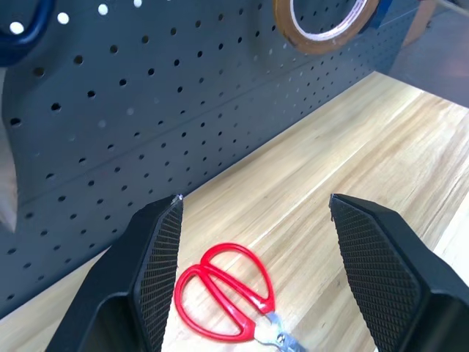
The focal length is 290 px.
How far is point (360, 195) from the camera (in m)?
0.351
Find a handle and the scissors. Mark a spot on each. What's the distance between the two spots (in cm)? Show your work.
Handle: pixel (310, 43), depth ≈ 26.1 cm
Scissors: pixel (272, 335), depth ≈ 24.5 cm
Gap in the image plane ≈ 25.9 cm
Depth gap = 26.1 - 24.5 = 1.6 cm
Distance = sqrt(gap in the image plane^2 + depth gap^2) = sqrt(25.9^2 + 1.6^2) = 25.9 cm
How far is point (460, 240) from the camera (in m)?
0.311
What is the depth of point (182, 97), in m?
0.250
